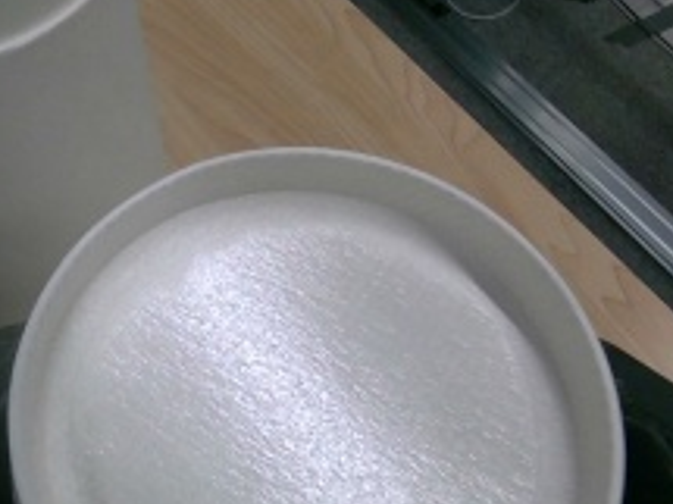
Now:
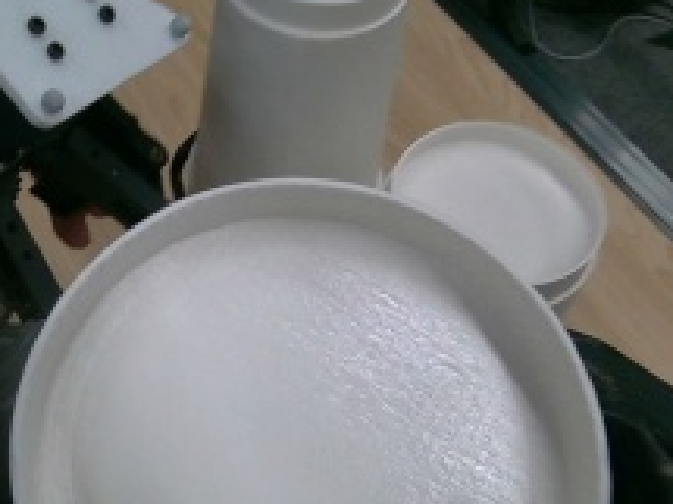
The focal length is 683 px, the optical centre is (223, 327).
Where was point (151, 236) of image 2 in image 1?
moved
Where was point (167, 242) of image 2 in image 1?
moved
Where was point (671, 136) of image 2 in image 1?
[591, 95]
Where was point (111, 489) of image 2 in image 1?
moved
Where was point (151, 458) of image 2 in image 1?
moved
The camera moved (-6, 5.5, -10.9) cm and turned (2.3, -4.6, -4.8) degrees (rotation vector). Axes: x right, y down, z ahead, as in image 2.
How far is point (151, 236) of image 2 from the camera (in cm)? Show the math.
Same point in image 1: it moved, so can't triangulate
Depth by eye ~ 8.2 cm
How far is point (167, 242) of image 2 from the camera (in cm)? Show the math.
Same point in image 1: it moved, so can't triangulate
Depth by eye ~ 8.4 cm
